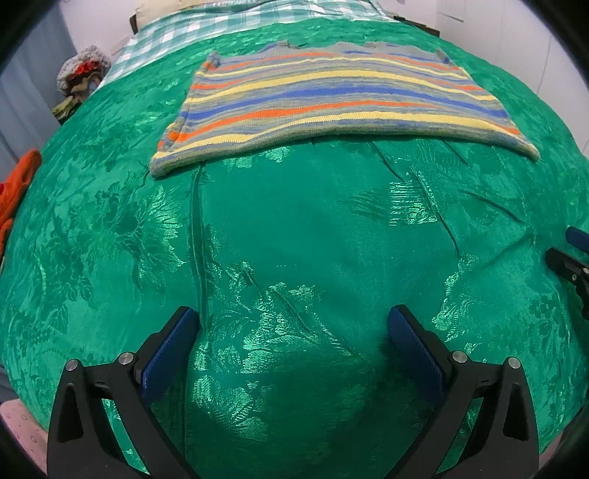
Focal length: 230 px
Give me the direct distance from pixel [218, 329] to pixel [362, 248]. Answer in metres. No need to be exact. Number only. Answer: 0.07
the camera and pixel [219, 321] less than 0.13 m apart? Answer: Yes
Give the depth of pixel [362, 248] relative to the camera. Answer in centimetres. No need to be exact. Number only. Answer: 10
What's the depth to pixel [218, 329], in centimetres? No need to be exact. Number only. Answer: 9
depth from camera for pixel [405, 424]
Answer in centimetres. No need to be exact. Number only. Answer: 6
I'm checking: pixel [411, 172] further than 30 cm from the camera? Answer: No
